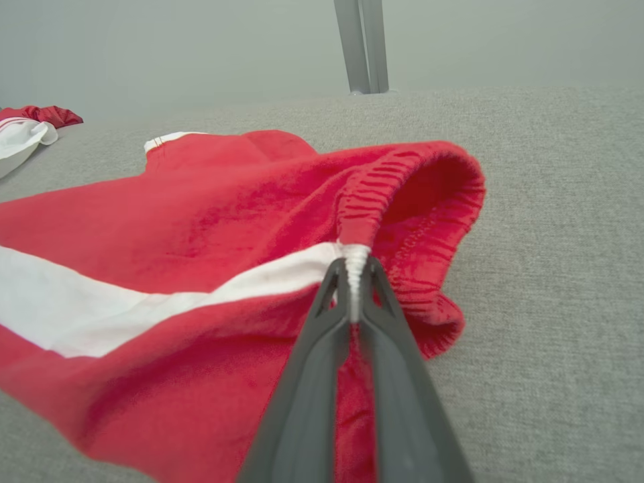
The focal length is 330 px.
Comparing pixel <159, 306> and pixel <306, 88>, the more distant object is pixel <306, 88>.
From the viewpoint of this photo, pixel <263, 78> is 0.660 m away.
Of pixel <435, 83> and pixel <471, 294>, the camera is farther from pixel <435, 83>.
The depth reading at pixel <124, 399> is 0.124 m.
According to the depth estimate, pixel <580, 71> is 0.489 m from the camera.
